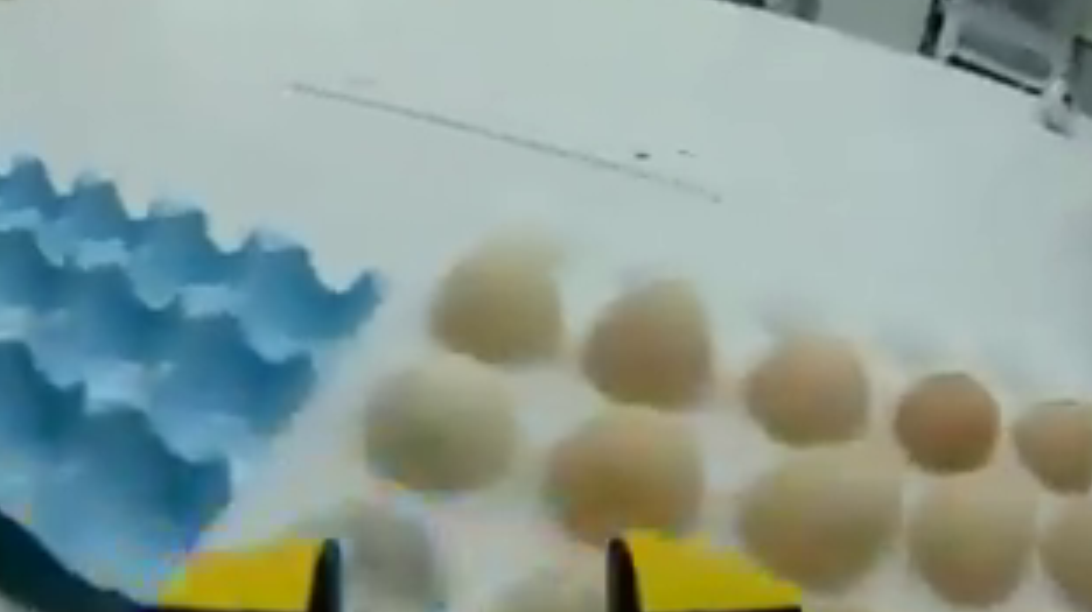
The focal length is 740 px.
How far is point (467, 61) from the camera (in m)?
0.57
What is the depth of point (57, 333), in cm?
21.1
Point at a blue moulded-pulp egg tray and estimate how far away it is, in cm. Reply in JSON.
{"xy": [50, 368], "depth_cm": 19.2}
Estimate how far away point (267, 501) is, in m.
0.16
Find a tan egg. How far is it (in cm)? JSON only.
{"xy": [649, 351], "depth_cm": 21.5}
